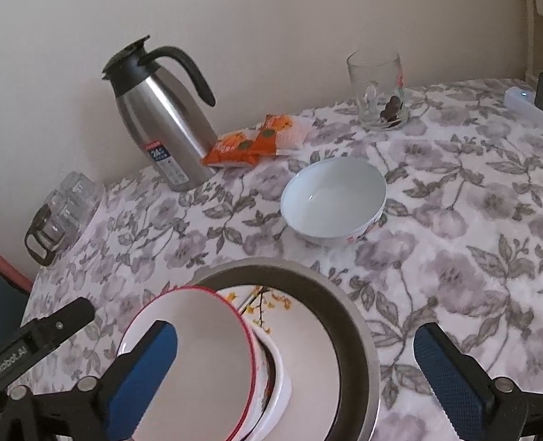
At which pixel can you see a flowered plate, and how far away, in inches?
(311,353), 7.8 inches
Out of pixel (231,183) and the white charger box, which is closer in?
Not in the image.
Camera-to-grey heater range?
No grey heater in this image.
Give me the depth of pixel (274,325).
9.4 inches.
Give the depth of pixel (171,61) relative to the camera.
18.8 inches.
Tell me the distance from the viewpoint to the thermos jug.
16.2 inches.
